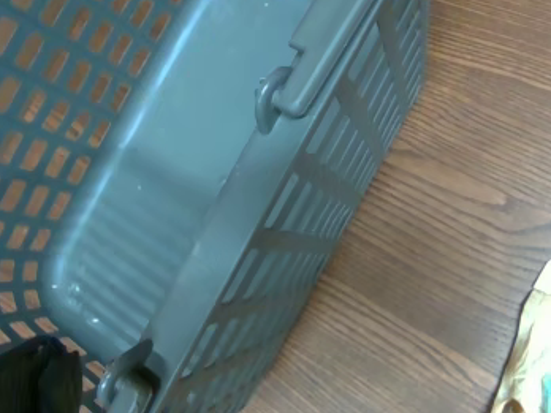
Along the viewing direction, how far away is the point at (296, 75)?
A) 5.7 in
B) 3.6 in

A

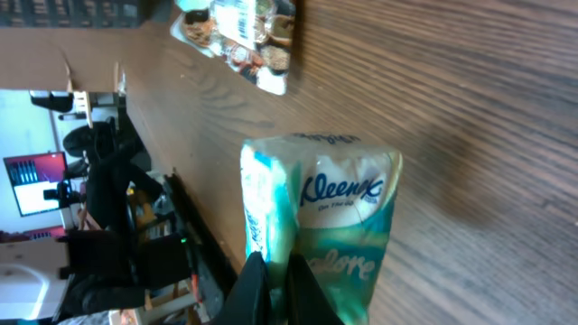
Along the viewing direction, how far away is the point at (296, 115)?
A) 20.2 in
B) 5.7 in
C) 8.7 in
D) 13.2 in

C

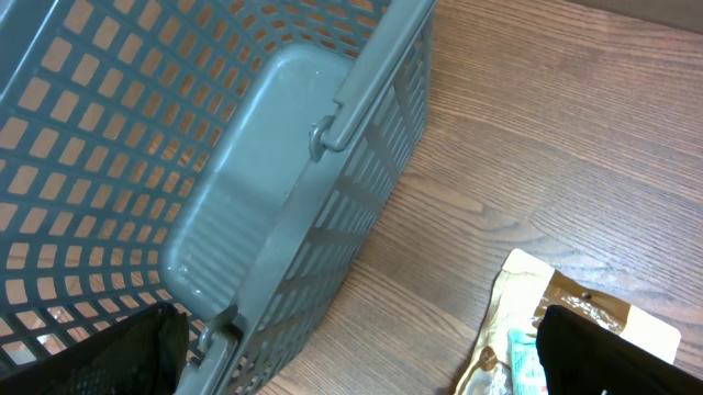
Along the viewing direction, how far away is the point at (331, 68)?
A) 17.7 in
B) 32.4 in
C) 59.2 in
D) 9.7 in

A

